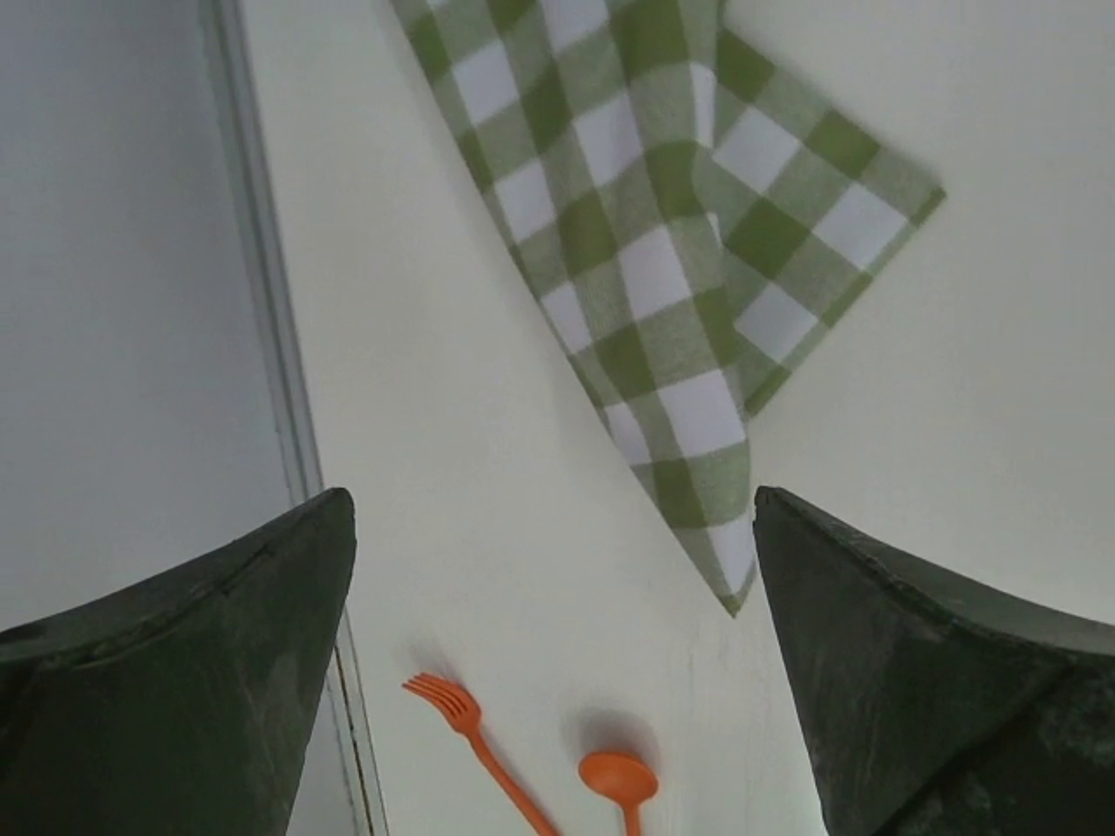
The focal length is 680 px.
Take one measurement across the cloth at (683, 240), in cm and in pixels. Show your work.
Physical span ~ 14.2 cm
Edge pixels: (548, 315), (870, 137)
Span in the image = sqrt((870 - 548)**2 + (315 - 137)**2) = 368 px
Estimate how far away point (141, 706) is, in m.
0.074
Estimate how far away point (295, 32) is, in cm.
32.5
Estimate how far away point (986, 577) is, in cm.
28.2
